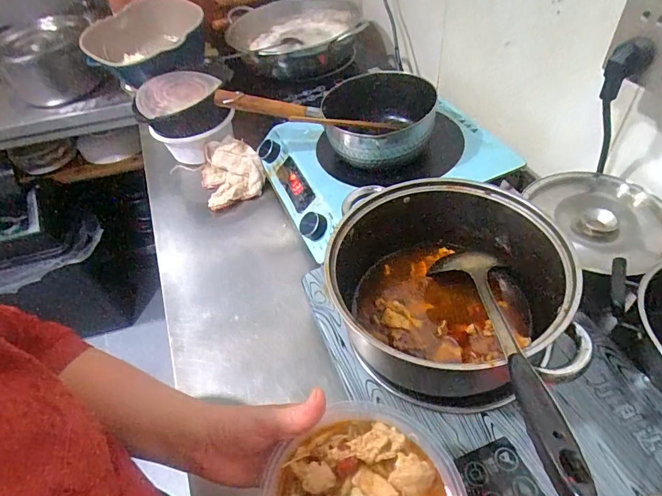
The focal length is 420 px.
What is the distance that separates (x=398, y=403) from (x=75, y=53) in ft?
4.113

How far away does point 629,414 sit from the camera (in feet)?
1.363

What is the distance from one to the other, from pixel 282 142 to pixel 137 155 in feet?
2.465

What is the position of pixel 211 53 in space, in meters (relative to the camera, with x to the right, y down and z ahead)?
(-0.289, -0.469, 1.000)

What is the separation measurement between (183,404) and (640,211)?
21.42 inches

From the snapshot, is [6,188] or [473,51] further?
[6,188]

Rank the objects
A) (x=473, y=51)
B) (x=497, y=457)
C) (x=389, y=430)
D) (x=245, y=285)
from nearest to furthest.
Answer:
(x=389, y=430), (x=497, y=457), (x=473, y=51), (x=245, y=285)

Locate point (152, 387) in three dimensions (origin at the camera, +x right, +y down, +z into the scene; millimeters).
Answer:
(-153, 119, 357)

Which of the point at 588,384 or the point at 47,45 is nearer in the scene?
the point at 588,384

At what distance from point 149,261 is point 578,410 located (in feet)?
4.886

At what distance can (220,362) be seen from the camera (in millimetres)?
584

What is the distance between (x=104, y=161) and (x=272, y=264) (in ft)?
2.793

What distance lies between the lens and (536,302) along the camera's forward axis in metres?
0.443

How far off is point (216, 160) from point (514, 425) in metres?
0.678

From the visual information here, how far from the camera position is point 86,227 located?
1425 mm

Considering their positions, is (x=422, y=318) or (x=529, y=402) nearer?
(x=529, y=402)

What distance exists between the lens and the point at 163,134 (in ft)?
2.694

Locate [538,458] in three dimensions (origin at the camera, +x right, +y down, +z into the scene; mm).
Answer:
(193, 195, 386)

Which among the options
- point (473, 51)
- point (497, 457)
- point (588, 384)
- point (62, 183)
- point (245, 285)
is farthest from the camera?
point (62, 183)

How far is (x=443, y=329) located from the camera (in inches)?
18.32

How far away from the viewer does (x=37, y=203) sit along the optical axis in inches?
52.00

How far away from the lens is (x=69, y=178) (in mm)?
1404

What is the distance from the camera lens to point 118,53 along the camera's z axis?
101.4 cm
